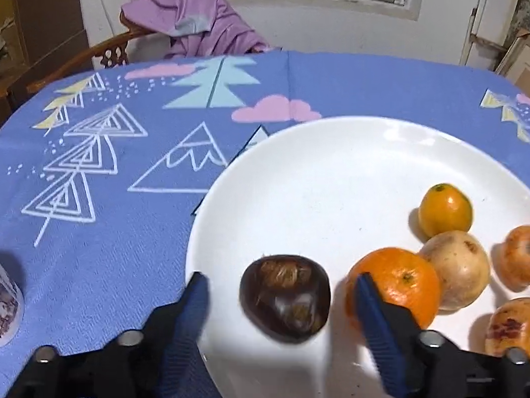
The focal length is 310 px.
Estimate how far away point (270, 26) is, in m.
1.07
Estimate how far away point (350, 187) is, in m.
0.22
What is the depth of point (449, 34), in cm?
108.4
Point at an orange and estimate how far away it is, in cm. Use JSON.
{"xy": [445, 210], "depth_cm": 16.7}
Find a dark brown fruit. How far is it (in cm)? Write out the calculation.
Location: (284, 289)
Endpoints: (240, 299), (330, 299)
Size in pixels = 330 - 240 = 90 px
True size: about 4.2 cm
Distance = focal length * true size / size in pixels = 310 * 4.2 / 90 = 14.5 cm
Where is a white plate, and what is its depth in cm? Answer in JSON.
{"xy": [331, 192], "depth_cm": 21.3}
